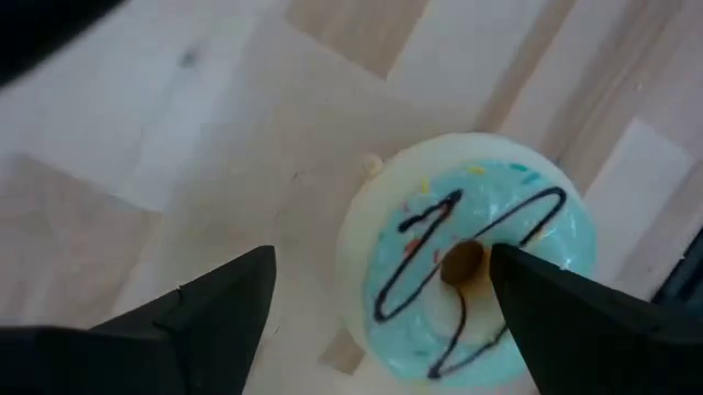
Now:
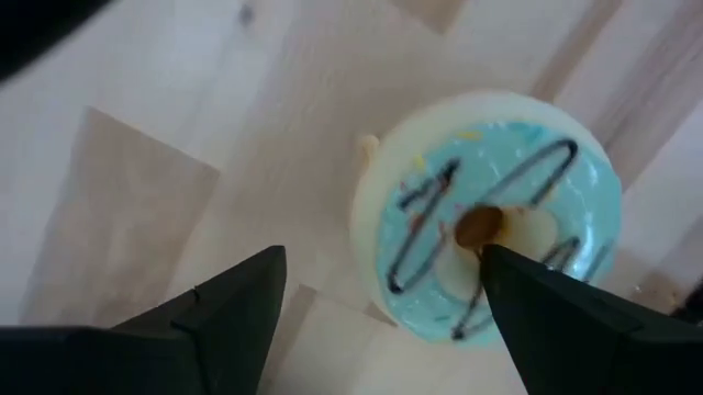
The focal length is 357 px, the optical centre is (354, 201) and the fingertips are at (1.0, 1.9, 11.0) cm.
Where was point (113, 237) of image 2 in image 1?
[35, 287]
